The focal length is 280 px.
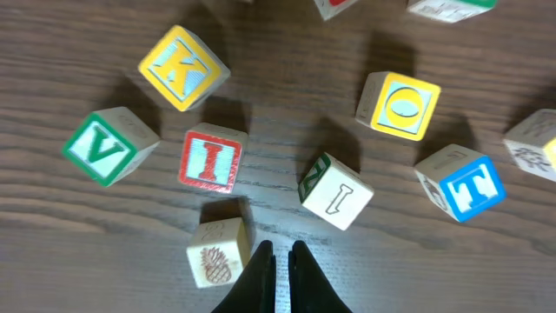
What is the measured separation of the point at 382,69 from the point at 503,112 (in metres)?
0.08

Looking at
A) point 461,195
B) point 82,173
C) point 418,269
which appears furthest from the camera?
point 418,269

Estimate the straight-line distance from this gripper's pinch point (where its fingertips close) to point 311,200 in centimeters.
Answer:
6.5

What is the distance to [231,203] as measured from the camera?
188 millimetres

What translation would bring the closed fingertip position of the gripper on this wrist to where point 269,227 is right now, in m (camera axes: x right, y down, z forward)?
(-0.006, 0.014, 0.098)

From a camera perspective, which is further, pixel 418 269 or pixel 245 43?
pixel 418 269

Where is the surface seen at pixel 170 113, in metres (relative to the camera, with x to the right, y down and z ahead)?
(-0.067, -0.027, 0.173)

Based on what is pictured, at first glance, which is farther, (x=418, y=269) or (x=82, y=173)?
(x=418, y=269)

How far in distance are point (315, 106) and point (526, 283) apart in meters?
0.21

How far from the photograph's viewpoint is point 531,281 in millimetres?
209

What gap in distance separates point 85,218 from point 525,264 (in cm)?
31.4

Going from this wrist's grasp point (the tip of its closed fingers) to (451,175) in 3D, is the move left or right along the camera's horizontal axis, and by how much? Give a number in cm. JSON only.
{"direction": "right", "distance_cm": 9.5}

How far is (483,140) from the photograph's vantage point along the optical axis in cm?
18.1

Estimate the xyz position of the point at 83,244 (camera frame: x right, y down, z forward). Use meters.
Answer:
(-0.136, 0.061, 0.194)

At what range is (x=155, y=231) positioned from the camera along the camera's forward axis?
19.3cm

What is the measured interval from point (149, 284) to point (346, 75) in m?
0.20

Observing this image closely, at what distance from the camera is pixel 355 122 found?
176 mm

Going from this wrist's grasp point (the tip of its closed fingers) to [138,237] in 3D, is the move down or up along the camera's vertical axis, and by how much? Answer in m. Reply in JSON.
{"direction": "down", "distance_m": 0.022}

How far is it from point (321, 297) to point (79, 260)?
207mm

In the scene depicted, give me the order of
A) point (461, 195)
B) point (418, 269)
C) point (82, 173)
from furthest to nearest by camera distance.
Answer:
point (418, 269) → point (82, 173) → point (461, 195)

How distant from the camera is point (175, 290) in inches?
8.08

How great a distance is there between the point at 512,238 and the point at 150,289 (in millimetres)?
264

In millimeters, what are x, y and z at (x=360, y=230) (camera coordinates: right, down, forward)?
(56, 51, 196)

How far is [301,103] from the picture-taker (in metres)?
0.17

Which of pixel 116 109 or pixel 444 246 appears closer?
pixel 116 109

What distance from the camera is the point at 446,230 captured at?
7.75 inches

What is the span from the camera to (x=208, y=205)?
0.19m
